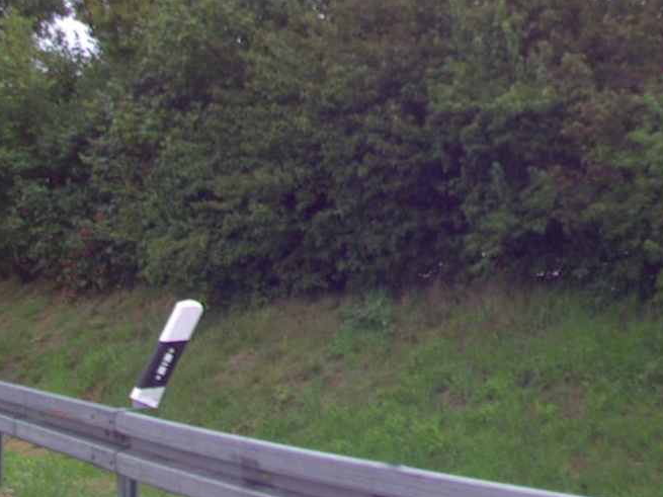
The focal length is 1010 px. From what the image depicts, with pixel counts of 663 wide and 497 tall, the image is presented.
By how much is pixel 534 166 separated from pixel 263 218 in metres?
3.54

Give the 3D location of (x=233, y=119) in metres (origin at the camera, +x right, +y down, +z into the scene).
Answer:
(-1.09, -1.41, 11.44)

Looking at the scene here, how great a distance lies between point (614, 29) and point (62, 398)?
702 centimetres

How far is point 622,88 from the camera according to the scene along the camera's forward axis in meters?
8.94

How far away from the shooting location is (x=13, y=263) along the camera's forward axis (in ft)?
51.5

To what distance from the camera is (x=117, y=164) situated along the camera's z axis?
14205 millimetres

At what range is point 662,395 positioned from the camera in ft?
22.2

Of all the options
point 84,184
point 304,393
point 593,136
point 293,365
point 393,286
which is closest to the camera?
point 593,136

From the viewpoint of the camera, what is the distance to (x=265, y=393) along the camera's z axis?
30.6 feet

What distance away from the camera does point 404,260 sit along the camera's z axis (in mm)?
10045

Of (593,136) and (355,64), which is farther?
(355,64)

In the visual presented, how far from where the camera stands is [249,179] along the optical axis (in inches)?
427

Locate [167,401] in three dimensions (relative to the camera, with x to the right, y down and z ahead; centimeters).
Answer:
(-161, 147, 1011)

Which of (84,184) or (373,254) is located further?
(84,184)

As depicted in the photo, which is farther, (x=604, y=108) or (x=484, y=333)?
(x=484, y=333)

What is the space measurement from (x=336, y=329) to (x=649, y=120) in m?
3.58

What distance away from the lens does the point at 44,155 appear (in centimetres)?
1530

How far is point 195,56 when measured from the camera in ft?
41.6

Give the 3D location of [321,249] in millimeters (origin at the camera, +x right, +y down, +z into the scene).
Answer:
(-100, 10, 10988)

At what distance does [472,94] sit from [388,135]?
1.24 metres

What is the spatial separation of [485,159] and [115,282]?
7.56 metres

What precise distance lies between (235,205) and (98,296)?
4894 mm

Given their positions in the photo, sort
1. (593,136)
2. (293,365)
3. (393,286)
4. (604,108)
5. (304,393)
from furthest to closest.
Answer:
(393,286) → (293,365) → (304,393) → (593,136) → (604,108)
